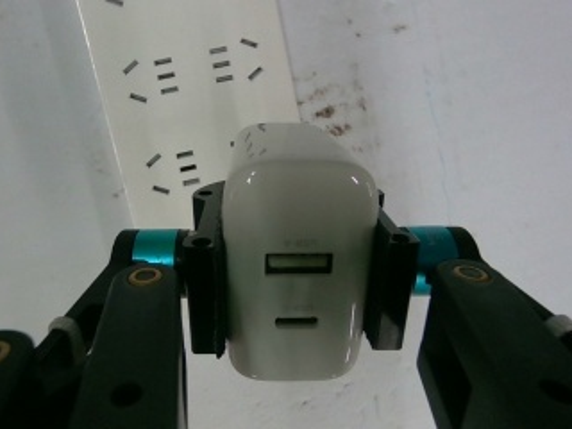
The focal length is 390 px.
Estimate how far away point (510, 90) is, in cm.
21.9
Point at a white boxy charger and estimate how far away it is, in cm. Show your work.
Pixel: (301, 195)
Edge pixels: (227, 252), (370, 252)
Span in the image = 370 - 227 = 143 px
True span ≈ 3.2 cm
Distance from the camera = focal length * true span / span in the image = 390 * 3.2 / 143 = 8.7 cm
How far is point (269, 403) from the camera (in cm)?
22.7
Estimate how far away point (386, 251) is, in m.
0.082
